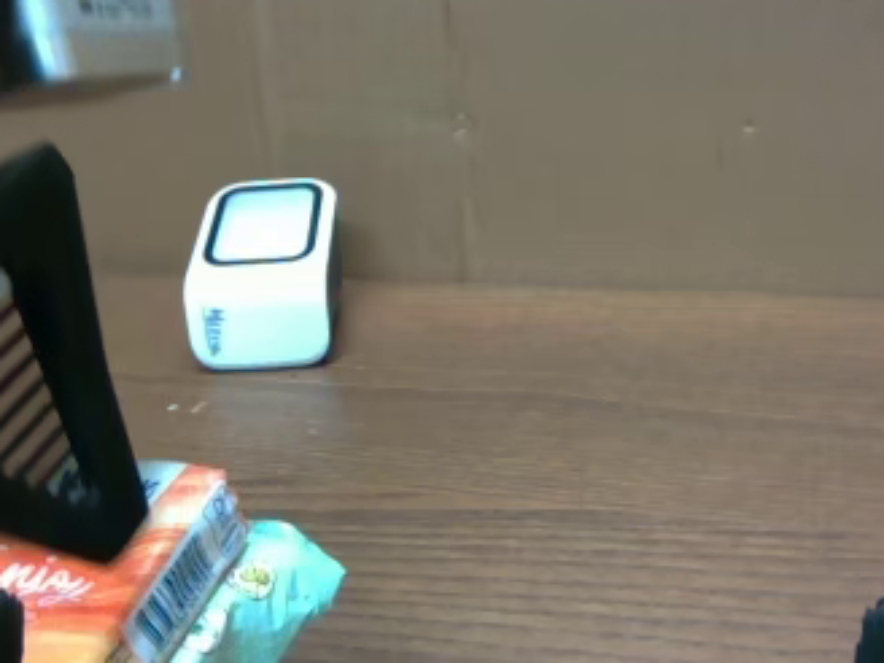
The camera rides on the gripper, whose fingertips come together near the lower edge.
1. The barcode at pixel (214, 543), left or right of the fingertips, and how much in metres? Number only. Count right as positive.
-0.06
2. How far must the end effector move forward until its tips are level with the barcode at pixel (214, 543) in metres? Number only.
0.10
